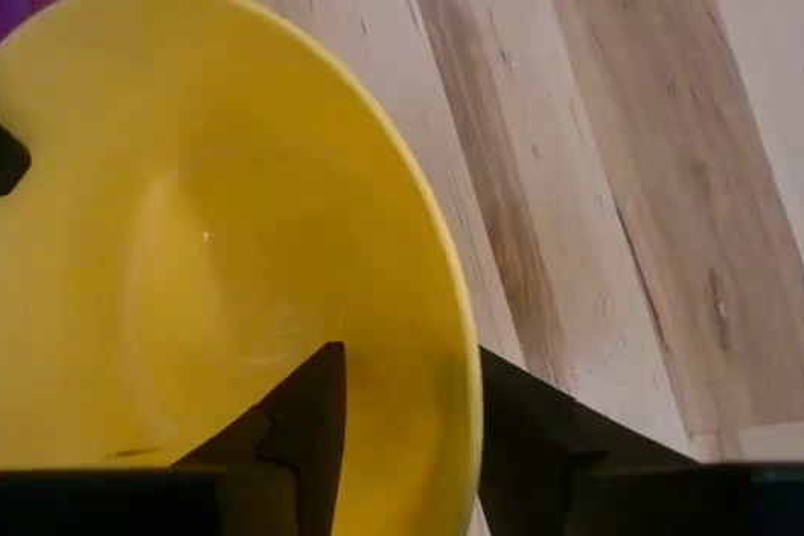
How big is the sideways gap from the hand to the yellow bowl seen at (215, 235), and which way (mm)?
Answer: left: 49 millimetres
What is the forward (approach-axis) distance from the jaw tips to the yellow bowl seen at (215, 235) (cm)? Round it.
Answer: 3 centimetres
